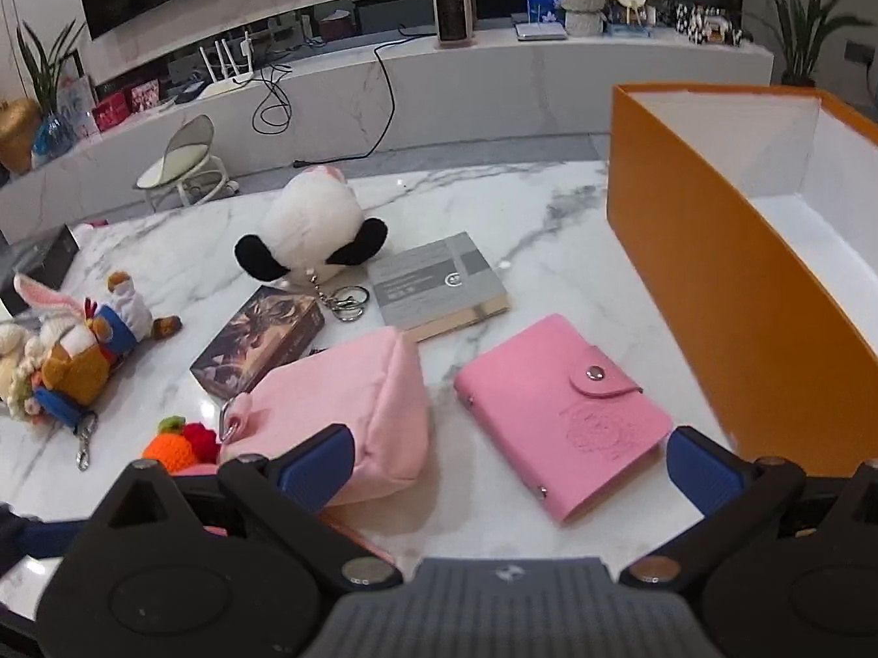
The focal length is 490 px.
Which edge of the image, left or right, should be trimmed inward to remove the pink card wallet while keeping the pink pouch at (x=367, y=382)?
right
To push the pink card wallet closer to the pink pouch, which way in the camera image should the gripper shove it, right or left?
left
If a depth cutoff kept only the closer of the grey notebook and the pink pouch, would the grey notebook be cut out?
yes
